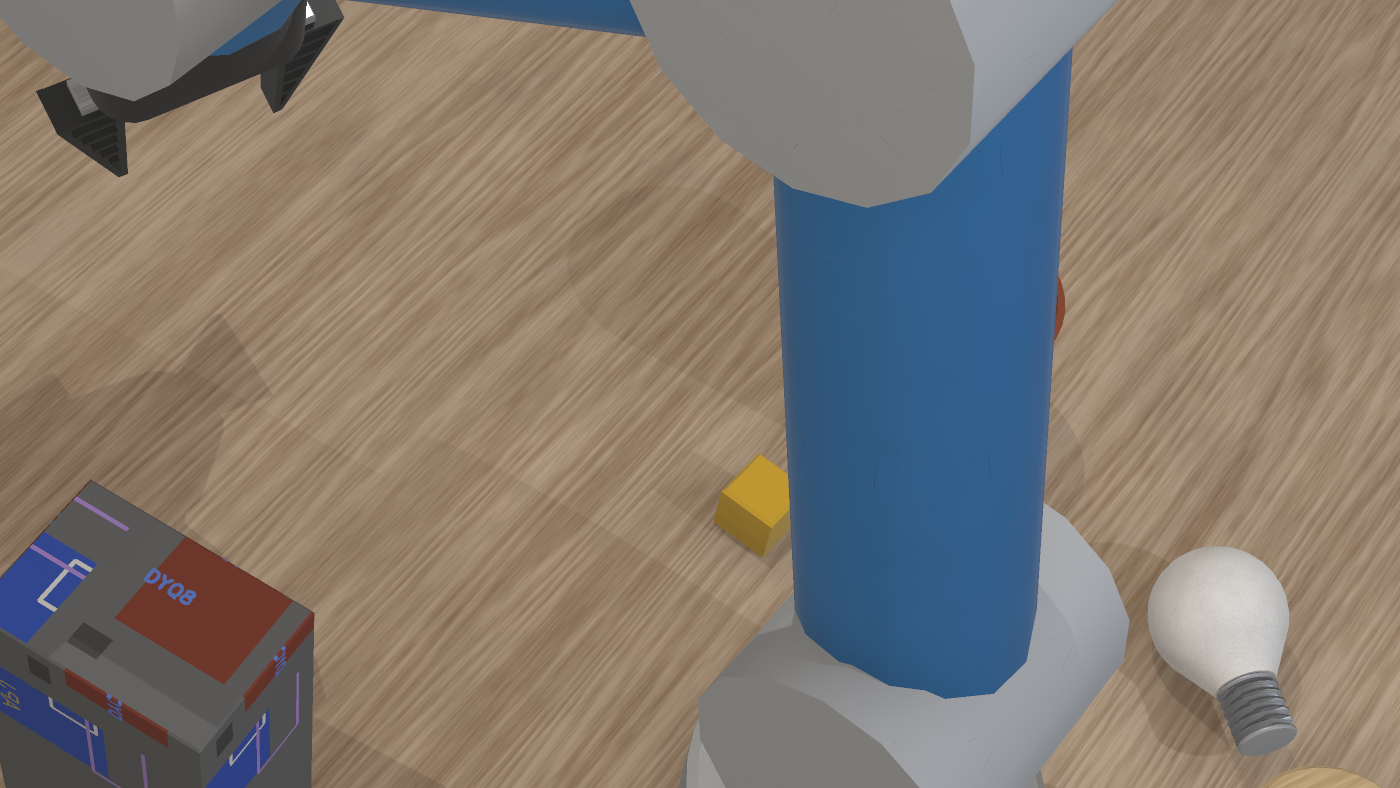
**Depth to the cube at x=756, y=505, please. Report lengths in metres.**
Around 1.031 m

**quick q: pixel x=145, y=207 farther from cam than pixel x=725, y=784?**
Yes

**is pixel x=153, y=10 nearer to camera compared to pixel x=1267, y=571**
Yes

**Depth reading at pixel x=1176, y=587? Report lengths in metres.**
Around 1.013 m

**Find the distance between the bulb at x=1227, y=639 and the camera. Report lengths in metres.**
Around 1.000 m

